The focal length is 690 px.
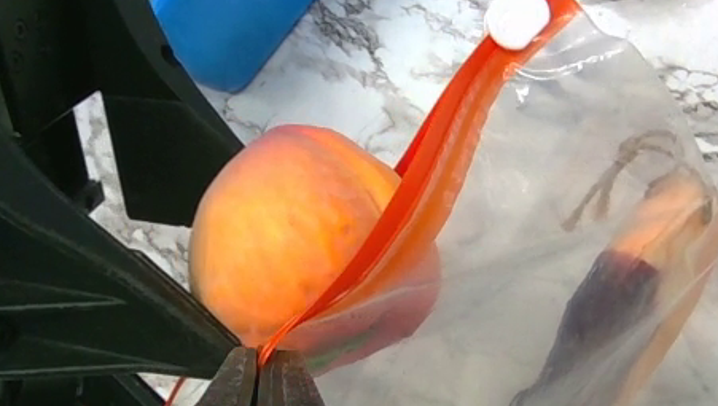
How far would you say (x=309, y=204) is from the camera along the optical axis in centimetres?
18.0

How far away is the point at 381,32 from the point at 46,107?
312 millimetres

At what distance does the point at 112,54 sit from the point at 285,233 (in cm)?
10.0

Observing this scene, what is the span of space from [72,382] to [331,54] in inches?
12.61

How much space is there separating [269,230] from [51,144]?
10.4cm

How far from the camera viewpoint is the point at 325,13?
52.7cm

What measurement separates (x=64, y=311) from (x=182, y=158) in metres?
0.075

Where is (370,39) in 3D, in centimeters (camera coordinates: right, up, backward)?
(0.6, 11.3, -49.8)

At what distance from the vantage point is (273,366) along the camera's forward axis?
127mm

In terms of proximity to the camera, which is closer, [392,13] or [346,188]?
[346,188]

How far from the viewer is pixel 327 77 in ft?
1.666

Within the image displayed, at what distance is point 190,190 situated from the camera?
0.247m

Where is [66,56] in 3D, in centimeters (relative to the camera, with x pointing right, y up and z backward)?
(-9.6, 4.8, -22.3)

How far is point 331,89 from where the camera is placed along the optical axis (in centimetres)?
50.2

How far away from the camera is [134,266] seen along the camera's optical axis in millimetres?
179

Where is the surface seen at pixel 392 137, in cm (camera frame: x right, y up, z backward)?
(2.1, 4.2, -46.2)

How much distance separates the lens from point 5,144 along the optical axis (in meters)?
0.167

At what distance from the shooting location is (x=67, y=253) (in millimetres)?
172

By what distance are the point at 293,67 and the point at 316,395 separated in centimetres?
44.0
